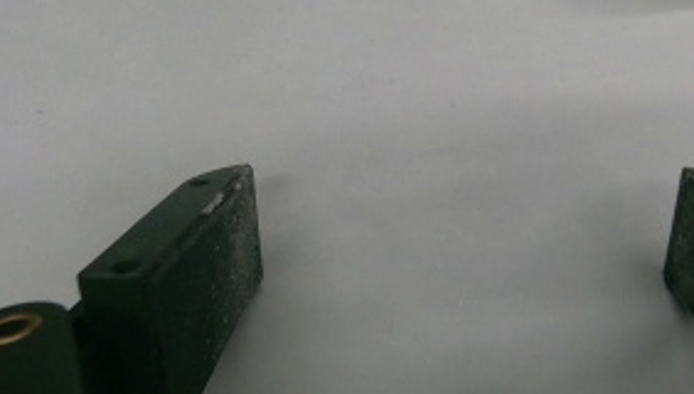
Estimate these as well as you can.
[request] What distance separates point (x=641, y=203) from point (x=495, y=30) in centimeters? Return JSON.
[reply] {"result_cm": 5.3}
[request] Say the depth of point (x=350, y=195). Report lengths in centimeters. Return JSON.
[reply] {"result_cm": 11.1}
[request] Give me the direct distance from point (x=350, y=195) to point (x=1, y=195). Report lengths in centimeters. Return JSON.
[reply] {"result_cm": 7.3}
